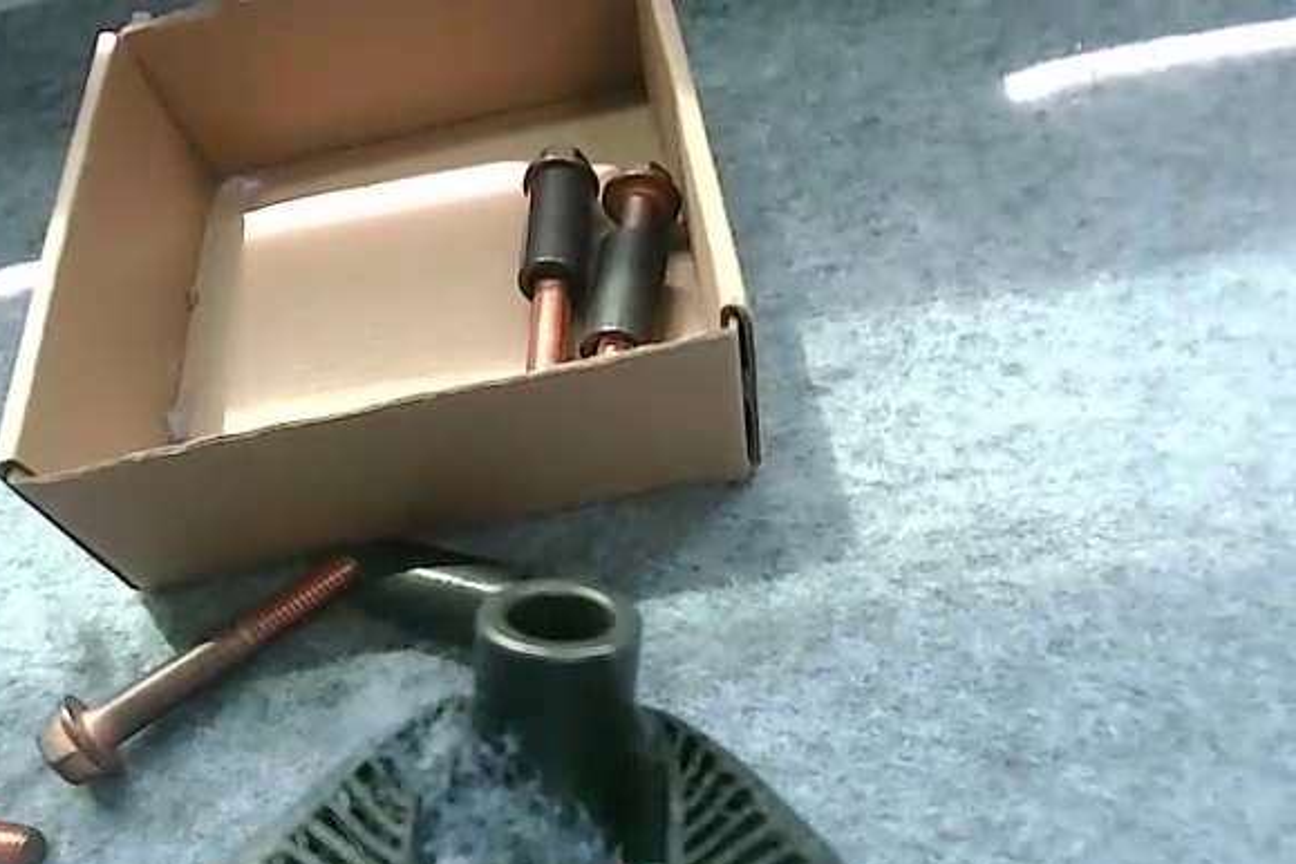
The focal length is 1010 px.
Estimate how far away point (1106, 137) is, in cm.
26.5
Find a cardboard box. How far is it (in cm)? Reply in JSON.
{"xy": [269, 370], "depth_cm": 27.1}
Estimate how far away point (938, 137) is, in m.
0.276
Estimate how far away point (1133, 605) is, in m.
0.199
